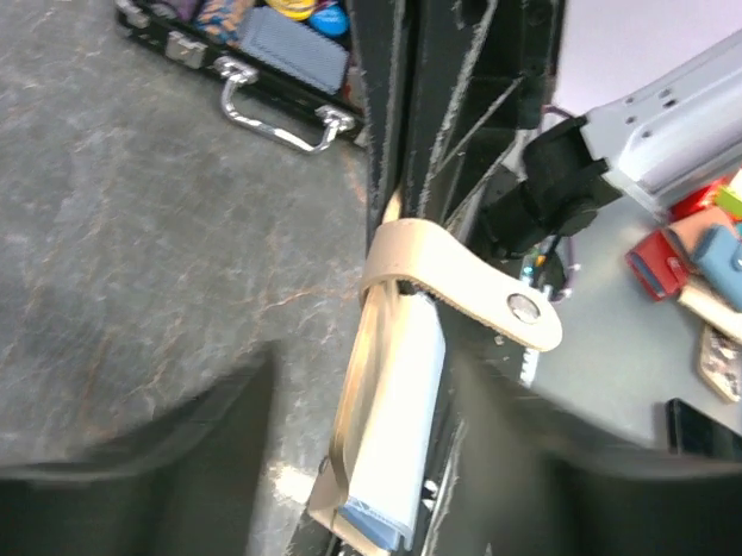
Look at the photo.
- Estimate the distance from the camera to the holder at (363, 357). In cm, please.
- 12.3 centimeters
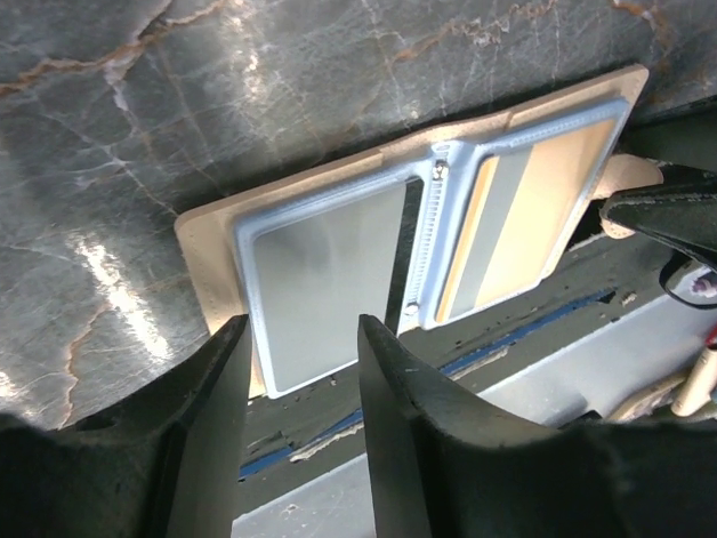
- Estimate the distance from the camera to the gold card at (549, 207). In cm, please.
- 18.3 centimeters
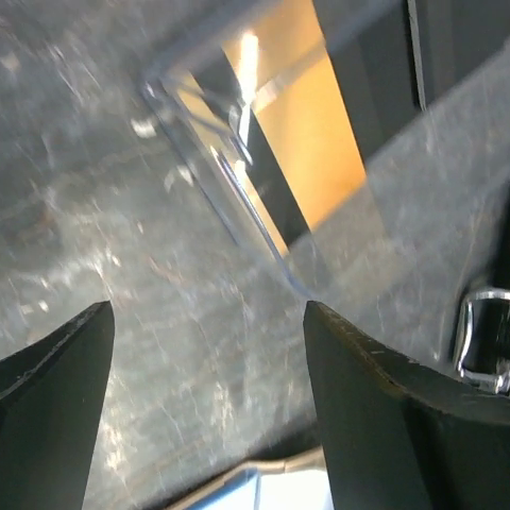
- Estimate the distance from the camera to the cards at (309, 138). In cm, please.
- 17.2 centimeters
